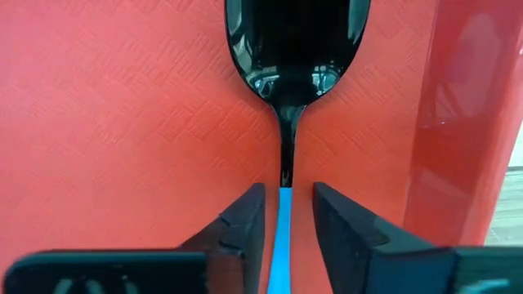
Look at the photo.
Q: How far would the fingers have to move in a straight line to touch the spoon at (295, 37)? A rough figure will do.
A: From the fingertips, the distance to the spoon at (295, 37) comes to 0.06 meters.
